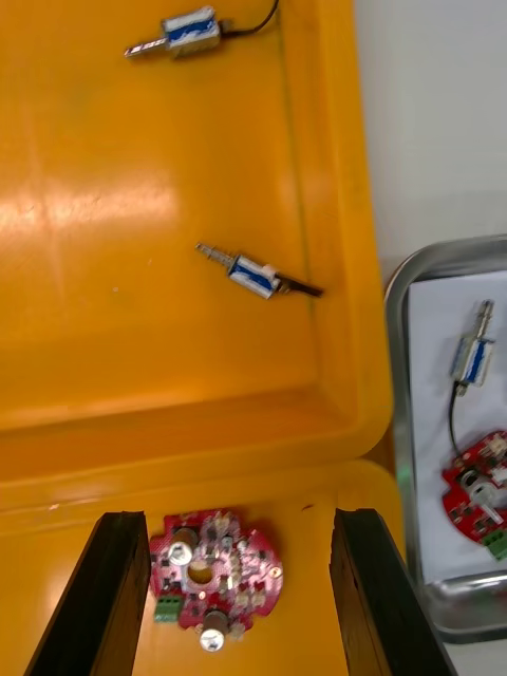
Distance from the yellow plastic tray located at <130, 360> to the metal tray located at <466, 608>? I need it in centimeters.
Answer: 28.0 centimetres.
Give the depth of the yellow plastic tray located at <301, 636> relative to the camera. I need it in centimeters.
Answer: 29.3 centimetres.
